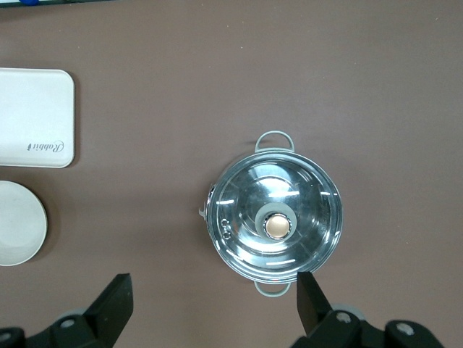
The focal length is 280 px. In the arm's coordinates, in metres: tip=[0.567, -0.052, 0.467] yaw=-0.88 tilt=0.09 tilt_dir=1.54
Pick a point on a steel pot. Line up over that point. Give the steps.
Steel pot: at (275, 217)
Going straight down, the gripper lands at: (240, 192)
Offset right in the image ≈ 0.063 m
Offset up in the image ≈ -0.026 m
Image right, in the arm's axes = (cos(yaw), sin(yaw)) = (cos(-0.88), sin(-0.88)) = (0.637, -0.771)
Image up, in the arm's axes = (-sin(yaw), cos(yaw)) = (0.771, 0.637)
Move = offset right * image right + offset up * image up = 0.063 * (0.637, -0.771) + (-0.026) * (0.771, 0.637) = (0.020, -0.065) m
New position = tip + move = (0.567, -0.052) + (0.020, -0.065) = (0.587, -0.117) m
Distance to move = sqrt(0.020^2 + (-0.065)^2) = 0.068 m
Lined up before the move (within 0.02 m)? 0.068 >= 0.02, so no
